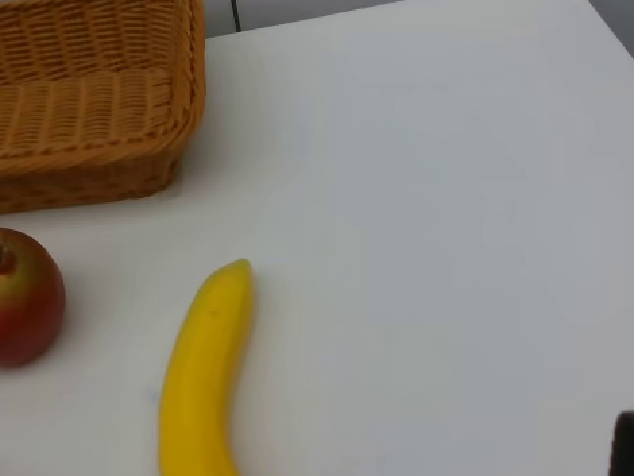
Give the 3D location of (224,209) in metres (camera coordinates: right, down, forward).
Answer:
(-0.060, -0.018, 0.521)

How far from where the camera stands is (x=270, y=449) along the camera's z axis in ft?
1.320

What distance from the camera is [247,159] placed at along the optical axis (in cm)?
55.3

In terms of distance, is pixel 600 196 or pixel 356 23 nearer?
pixel 600 196

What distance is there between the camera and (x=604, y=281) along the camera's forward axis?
18.05 inches

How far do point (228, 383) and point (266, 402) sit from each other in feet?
0.074

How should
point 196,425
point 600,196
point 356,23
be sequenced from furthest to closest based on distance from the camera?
point 356,23 → point 600,196 → point 196,425

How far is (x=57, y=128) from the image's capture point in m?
0.591

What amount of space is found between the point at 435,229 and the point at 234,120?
17.7 centimetres

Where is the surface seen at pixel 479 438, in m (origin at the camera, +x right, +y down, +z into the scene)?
(0.079, 0.097, 0.399)

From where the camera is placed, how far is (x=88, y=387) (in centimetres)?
43.6

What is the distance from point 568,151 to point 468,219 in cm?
8.8

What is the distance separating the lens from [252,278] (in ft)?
1.512

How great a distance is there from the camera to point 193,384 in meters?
0.403

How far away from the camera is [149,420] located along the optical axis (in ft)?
1.373

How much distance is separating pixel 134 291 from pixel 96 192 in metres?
0.079

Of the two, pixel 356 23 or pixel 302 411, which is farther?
pixel 356 23

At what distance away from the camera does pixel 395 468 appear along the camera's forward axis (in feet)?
1.282

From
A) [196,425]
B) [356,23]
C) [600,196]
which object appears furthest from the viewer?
[356,23]

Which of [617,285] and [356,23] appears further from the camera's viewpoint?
[356,23]

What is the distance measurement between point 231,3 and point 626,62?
298mm

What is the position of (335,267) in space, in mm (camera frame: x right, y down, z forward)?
(11, 18, 481)

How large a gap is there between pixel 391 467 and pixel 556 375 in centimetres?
9.8
